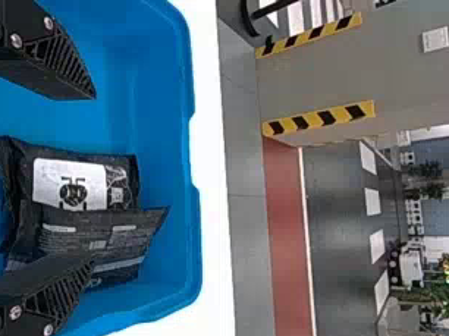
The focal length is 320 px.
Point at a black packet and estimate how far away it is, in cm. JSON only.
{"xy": [66, 179], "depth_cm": 26.6}
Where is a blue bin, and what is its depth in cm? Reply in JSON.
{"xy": [129, 34], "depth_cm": 36.4}
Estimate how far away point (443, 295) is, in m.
7.261
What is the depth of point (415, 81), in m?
1.909
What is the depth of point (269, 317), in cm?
227.3
